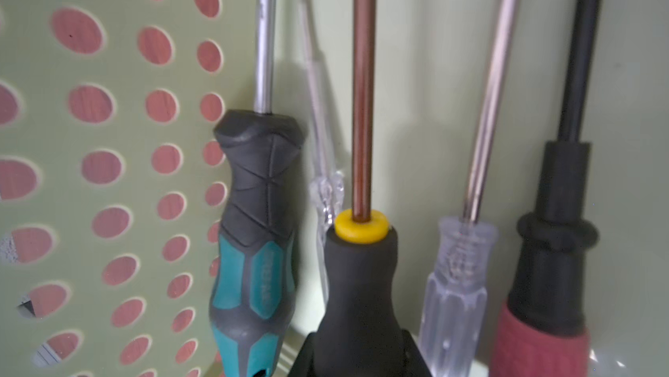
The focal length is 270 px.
Please estimate the fingertips' distance from the black-and-yellow screwdriver handle @ x=358, y=365. Measure in inches. Digits only. 1.2
